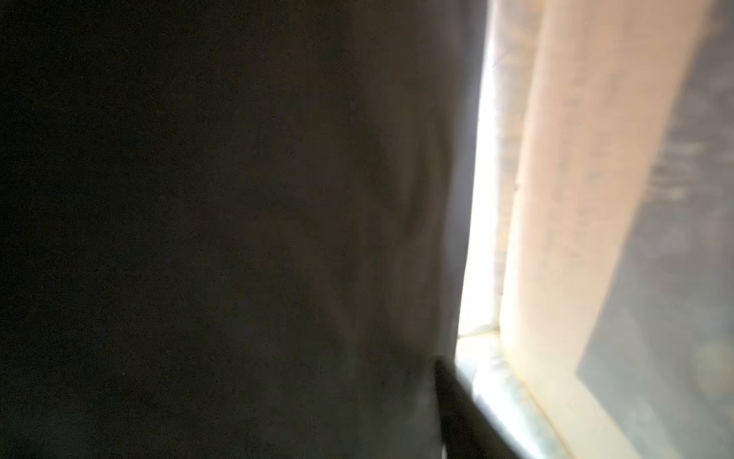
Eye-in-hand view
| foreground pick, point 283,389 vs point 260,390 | point 260,390 |
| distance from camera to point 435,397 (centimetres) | 9.3 |
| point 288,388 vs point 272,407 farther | point 288,388 |
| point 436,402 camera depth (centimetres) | 9.5 |
